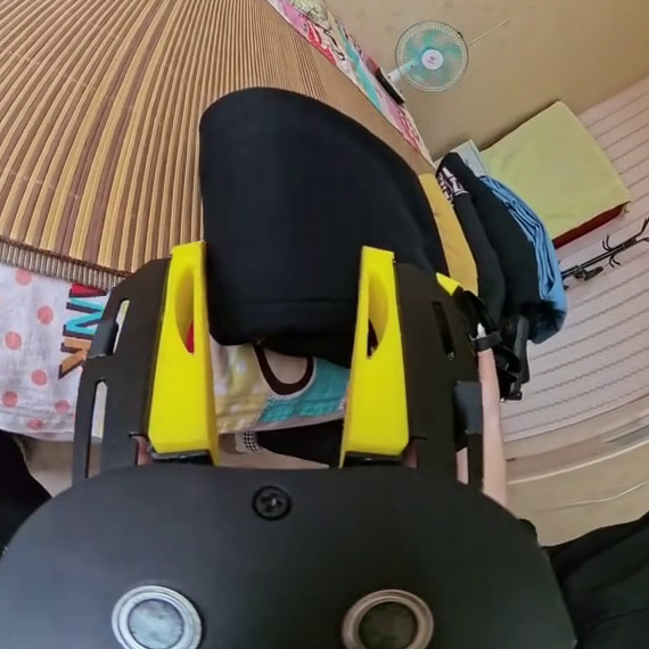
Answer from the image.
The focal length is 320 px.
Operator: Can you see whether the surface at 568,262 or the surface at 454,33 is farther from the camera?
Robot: From the camera's viewpoint, the farther of the surface at 568,262 and the surface at 454,33 is the surface at 568,262.
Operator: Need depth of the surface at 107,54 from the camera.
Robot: Relative to the camera, the surface at 107,54 sits at a depth of 7.0 inches.
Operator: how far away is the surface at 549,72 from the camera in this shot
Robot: The depth of the surface at 549,72 is 56.8 inches.
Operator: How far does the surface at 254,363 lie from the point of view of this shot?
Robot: The estimated depth of the surface at 254,363 from the camera is 9.9 inches.
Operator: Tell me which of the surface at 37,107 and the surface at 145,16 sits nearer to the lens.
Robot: Of the surface at 37,107 and the surface at 145,16, the one in front from the camera's view is the surface at 37,107.
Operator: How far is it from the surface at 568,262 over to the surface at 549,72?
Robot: The straight-line distance between the surface at 568,262 and the surface at 549,72 is 51.5 inches.
